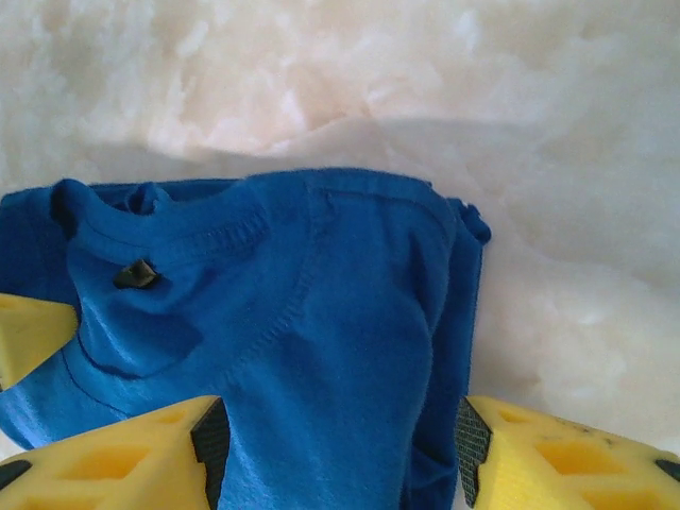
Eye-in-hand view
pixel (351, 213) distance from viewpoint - 14.9 centimetres.
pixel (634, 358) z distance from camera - 13.6 centimetres.
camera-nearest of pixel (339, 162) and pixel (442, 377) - Pixel (442, 377).
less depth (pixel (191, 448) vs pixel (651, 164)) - Pixel (191, 448).
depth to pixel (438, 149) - 17.1 centimetres.
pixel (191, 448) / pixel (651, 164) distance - 15.9 centimetres.
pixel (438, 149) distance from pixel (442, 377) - 9.0 centimetres.
